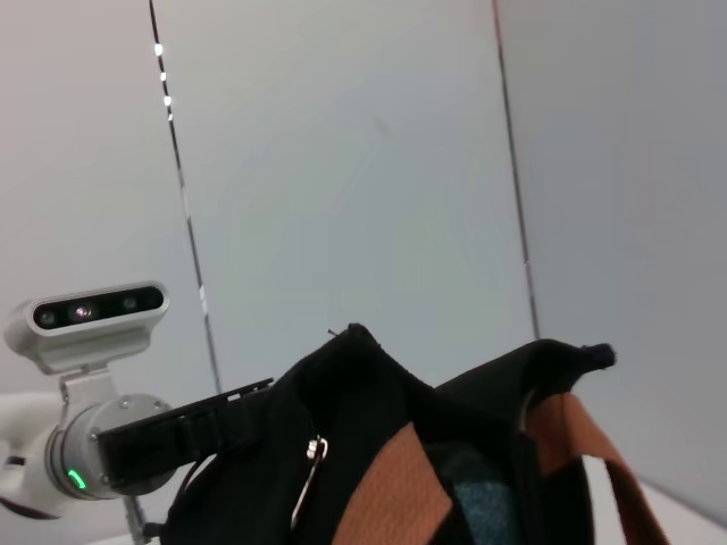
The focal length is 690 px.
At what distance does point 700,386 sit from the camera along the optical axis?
649mm

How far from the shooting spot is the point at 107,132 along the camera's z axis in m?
0.733

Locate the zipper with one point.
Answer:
[308, 478]

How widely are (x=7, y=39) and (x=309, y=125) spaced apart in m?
0.316

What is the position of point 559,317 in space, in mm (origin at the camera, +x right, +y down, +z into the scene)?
(229, 53, 839)

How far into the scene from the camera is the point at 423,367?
84.8cm

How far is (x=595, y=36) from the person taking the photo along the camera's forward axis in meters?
0.665

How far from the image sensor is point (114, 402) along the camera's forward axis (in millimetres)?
340

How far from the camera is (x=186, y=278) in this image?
771mm

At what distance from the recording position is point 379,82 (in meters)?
0.785

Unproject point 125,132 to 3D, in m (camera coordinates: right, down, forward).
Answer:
(-0.261, -0.151, 0.737)

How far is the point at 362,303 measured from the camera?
0.820 m

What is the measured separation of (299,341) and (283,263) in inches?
3.71

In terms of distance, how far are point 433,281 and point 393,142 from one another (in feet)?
0.566

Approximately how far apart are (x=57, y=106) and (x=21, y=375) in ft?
0.926
